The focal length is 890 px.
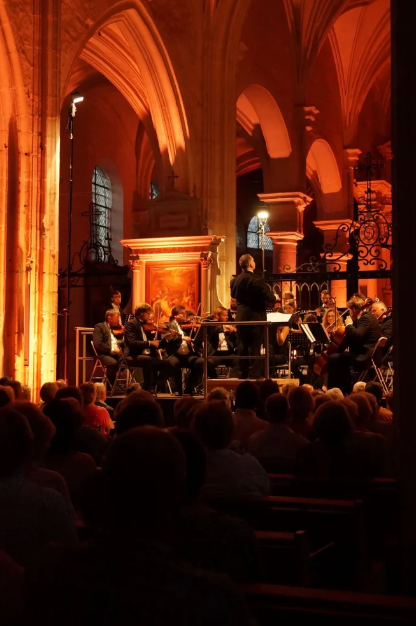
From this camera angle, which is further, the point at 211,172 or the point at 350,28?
the point at 350,28

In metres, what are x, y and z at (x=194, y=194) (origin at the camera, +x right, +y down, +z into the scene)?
(-0.26, -2.31, 17.31)

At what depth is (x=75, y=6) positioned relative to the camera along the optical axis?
1405 centimetres

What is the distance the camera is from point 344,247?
26.1 m

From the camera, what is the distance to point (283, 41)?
68.9 feet

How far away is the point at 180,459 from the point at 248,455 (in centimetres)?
219

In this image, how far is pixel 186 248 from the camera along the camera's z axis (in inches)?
667

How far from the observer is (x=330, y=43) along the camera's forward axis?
24550 millimetres

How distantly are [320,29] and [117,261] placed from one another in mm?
7640

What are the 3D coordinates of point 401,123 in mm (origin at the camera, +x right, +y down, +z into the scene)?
(856, -838, 3917)

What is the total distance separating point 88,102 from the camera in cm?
2344

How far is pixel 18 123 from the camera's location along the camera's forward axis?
1283 cm

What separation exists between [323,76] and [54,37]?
1233 centimetres

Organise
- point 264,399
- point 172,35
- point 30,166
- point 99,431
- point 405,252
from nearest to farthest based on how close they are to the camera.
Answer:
point 405,252 → point 99,431 → point 264,399 → point 30,166 → point 172,35

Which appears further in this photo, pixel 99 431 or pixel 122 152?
pixel 122 152

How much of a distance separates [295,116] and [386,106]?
27.3 ft

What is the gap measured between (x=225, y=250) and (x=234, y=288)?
6247 millimetres

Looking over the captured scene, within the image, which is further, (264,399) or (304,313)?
(304,313)

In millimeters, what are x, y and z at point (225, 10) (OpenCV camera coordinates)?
(345, -6062, 17776)

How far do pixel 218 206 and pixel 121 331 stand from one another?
5.50 meters

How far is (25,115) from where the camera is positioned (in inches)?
506

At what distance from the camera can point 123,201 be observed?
80.7ft

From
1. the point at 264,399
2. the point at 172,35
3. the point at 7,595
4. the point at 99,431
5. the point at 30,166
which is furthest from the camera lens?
the point at 172,35
